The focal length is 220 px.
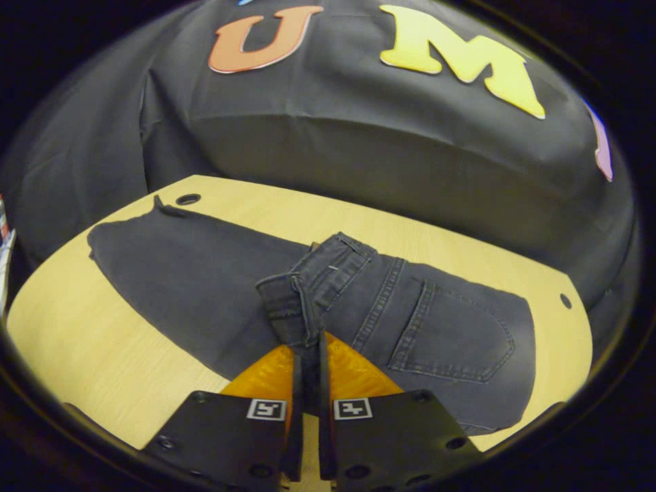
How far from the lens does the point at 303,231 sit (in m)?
0.382

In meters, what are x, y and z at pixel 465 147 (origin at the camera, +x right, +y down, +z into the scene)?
(0.351, -0.280, 0.424)

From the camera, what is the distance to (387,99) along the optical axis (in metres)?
0.396

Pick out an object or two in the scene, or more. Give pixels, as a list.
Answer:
- table (77, 342)

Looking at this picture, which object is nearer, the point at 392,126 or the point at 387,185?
the point at 392,126

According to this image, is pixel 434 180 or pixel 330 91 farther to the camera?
pixel 434 180

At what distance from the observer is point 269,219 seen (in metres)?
0.412

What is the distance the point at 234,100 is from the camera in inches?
17.12

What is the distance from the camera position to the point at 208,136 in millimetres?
501

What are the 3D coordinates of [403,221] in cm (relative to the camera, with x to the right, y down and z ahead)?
(18.0, -6.5, 49.7)

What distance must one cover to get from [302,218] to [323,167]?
222 mm

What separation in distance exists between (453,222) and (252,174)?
2.028 feet

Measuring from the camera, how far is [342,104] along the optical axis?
16.82 inches

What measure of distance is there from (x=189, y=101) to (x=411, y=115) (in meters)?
0.589

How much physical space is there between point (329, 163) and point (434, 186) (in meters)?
0.291

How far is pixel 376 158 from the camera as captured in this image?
0.510m

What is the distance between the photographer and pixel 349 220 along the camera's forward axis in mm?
457
